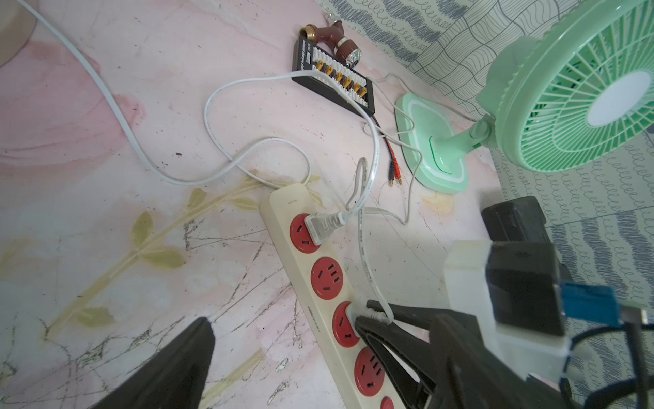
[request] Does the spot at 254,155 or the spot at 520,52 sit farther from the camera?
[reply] the spot at 520,52
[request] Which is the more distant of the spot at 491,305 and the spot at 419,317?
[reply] the spot at 419,317
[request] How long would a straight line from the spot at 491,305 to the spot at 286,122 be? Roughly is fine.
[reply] 26 centimetres
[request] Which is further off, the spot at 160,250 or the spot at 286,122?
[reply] the spot at 286,122
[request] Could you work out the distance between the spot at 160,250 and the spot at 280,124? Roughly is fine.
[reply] 18 centimetres
